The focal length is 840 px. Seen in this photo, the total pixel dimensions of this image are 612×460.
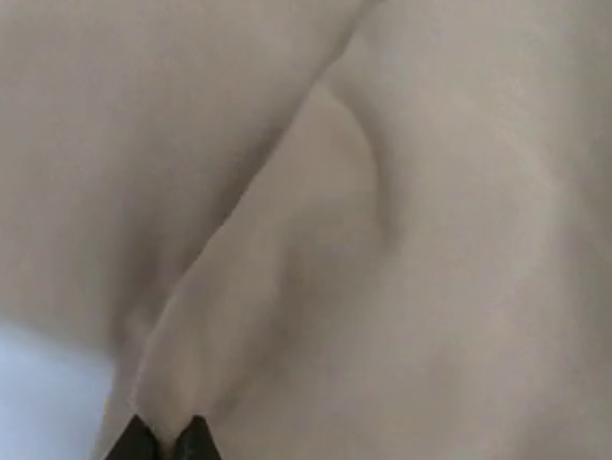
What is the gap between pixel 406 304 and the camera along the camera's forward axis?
0.175m

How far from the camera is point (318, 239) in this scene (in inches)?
6.89

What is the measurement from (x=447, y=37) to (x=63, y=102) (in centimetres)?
8.0

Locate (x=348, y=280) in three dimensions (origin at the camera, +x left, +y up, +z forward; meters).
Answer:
(-0.008, -0.011, 0.175)

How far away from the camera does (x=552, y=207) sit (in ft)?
0.578

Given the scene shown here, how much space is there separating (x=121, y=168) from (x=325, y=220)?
4.7cm

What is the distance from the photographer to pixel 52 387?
0.205 m

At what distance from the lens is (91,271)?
19.1 cm

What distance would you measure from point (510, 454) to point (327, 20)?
0.325 ft

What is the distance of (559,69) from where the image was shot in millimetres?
172

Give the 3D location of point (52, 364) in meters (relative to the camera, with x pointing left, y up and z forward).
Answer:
(0.063, -0.033, 0.202)

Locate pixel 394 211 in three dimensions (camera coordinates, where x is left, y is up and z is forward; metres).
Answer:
(-0.017, 0.003, 0.174)

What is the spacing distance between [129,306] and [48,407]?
0.131ft

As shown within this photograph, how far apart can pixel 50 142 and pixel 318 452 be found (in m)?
0.090

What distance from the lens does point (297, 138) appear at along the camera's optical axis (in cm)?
17.7

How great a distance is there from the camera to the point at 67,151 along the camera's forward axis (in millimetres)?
184

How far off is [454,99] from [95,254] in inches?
3.30

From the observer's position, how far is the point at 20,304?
0.195 metres
